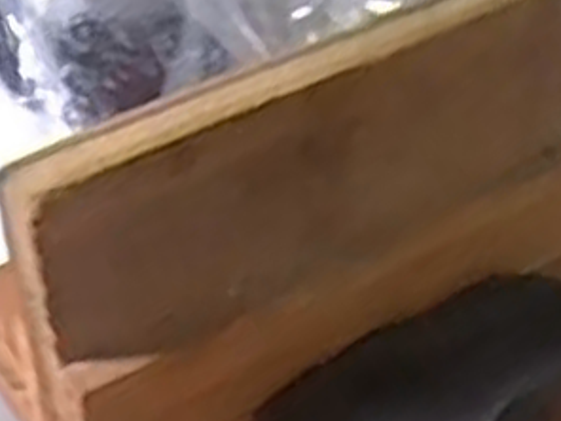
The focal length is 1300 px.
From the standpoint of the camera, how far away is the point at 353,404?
423 mm

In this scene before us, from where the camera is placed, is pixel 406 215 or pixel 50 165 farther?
pixel 406 215

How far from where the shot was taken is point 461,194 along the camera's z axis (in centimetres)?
44.3

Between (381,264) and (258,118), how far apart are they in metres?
0.085

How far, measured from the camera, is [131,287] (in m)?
0.380

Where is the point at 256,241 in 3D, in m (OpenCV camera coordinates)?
(-0.007, 0.010, 0.404)

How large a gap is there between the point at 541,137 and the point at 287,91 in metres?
0.114

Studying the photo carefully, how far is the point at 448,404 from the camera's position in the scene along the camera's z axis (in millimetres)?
419

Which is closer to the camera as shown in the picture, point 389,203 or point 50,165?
point 50,165

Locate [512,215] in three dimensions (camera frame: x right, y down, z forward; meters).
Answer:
(0.081, 0.002, 0.455)

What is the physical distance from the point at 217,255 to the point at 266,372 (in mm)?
49

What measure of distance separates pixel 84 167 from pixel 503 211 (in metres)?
0.163

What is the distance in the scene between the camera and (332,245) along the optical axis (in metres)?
0.424

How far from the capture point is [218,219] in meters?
0.389

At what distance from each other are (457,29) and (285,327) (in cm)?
10.9

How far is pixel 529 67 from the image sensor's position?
42.9 centimetres

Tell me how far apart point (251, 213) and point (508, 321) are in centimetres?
10.7

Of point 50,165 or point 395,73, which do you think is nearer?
point 50,165

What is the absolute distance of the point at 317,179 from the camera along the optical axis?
0.408 m

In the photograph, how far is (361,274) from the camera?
433 mm

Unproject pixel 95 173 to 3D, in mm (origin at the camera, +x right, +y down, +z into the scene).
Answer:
(-51, -10, 355)
